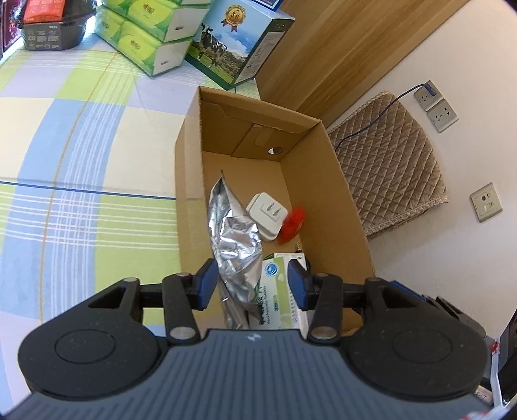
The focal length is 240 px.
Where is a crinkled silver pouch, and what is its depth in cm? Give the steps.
Location: (234, 239)
Edge pixels: (220, 178), (253, 313)
Size in the image = √((253 − 220)² + (313 − 178)²) = 139 px
Real size ≈ 16.7 cm
Distance = focal length × real size ÷ size in the image = 240 × 16.7 ÷ 139 = 28.8 cm
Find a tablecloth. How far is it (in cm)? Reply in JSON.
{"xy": [81, 168], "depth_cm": 27.5}
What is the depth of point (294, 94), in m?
0.752
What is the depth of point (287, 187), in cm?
44.8
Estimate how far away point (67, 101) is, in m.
0.293
